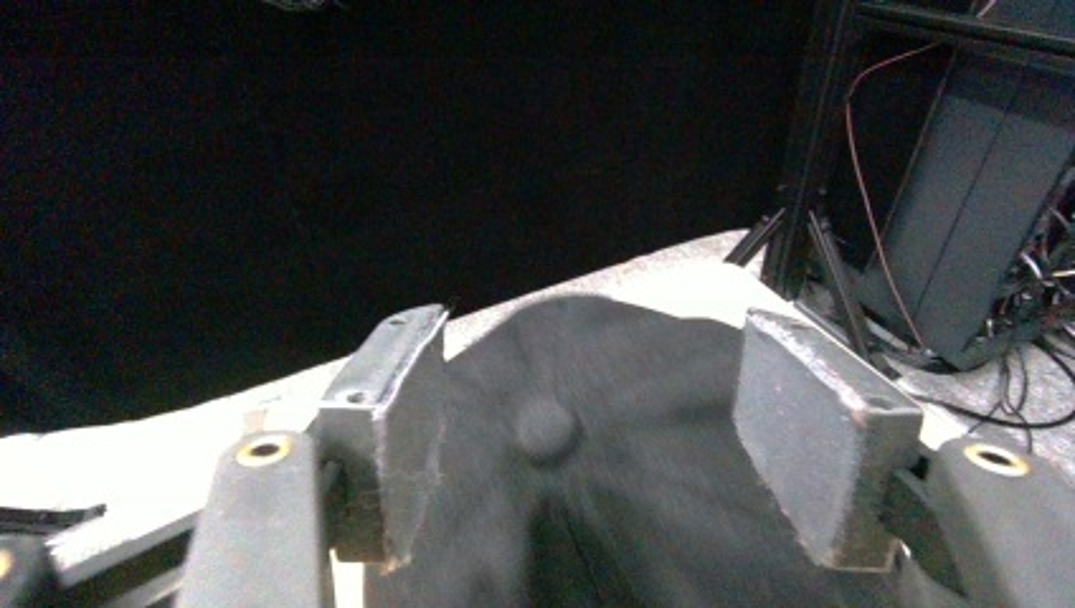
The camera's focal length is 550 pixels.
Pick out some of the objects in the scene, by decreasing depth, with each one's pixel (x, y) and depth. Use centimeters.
black plastic part: [766, 226], 140.3 cm
black plastic part: [835, 274], 138.7 cm
black metal stand: [815, 143], 124.5 cm
black cable: [1005, 404], 124.0 cm
black computer tower: [992, 158], 105.0 cm
black curtain: [201, 201], 92.5 cm

